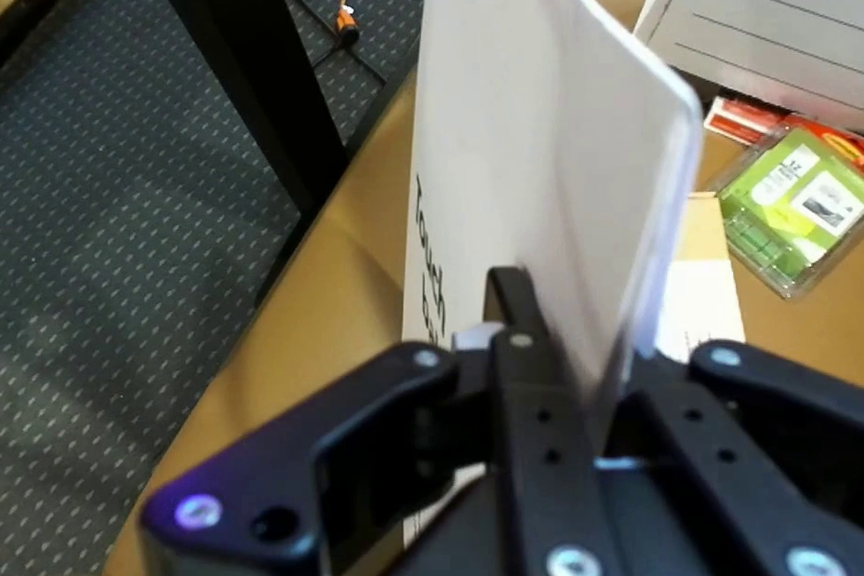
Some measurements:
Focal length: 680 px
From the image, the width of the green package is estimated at 4 inches.
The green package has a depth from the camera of 19 inches.
